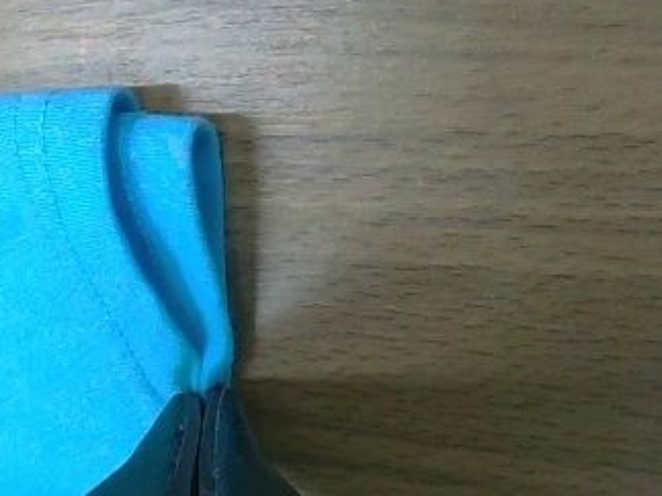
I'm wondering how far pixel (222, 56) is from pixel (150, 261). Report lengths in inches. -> 1.5 inches
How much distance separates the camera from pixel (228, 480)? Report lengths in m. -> 0.097 metres
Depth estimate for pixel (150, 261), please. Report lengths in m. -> 0.143 metres
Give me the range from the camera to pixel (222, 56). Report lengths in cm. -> 13.9 centimetres
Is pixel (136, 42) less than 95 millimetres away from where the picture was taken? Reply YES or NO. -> NO
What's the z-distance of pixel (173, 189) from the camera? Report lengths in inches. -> 5.4 inches
